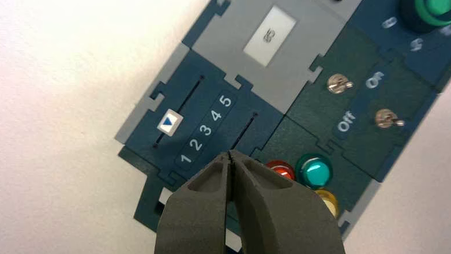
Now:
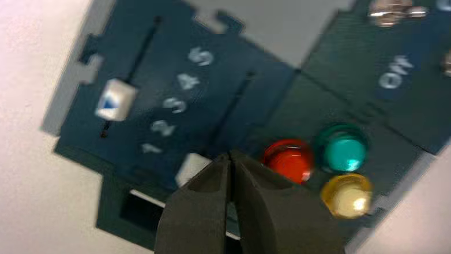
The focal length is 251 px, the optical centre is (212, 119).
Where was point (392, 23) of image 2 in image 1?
[340, 91]
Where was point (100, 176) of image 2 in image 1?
[146, 176]
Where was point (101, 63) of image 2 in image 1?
[162, 100]
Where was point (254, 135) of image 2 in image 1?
[255, 155]
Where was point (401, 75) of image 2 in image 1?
[349, 123]
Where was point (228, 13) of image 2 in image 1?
[244, 77]
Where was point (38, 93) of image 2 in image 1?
[117, 114]
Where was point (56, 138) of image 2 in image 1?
[122, 145]
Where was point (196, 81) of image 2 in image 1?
[220, 116]
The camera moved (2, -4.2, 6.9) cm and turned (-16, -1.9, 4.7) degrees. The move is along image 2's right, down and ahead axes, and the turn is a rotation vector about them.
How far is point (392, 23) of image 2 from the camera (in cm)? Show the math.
Match in image 1: (340, 91)
Lens distortion: small
Without the rotation = (340, 91) rotated by (16, 1.9, -4.7) degrees = (356, 2)
Disparity in x = 356 - 392 = -36 px
Pixels from centre = 356 - 212 = 144 px
Depth = (focal length × move right - pixels from centre × move ahead) / disparity = (251 × 2 - 144 × 6.9) / (-36) = (502 - 993.6) / (-36) = -491.6 / (-36) = 13.7 cm
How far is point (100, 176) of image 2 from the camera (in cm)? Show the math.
Match in image 1: (146, 176)
Lens distortion: small
Without the rotation = (146, 176) rotated by (16, 1.9, -4.7) degrees = (158, 110)
Disparity in y = 110 - 176 = -66 px
Pixels from centre = 110 - 119 = -9 px
Depth = (focal length × move down - pixels from centre × move ahead) / disparity = (251 × (-4.2) - (-9) × 6.9) / (-66) = (-1054.2 - (-62.1)) / (-66) = -992.1 / (-66) = 15.0 cm
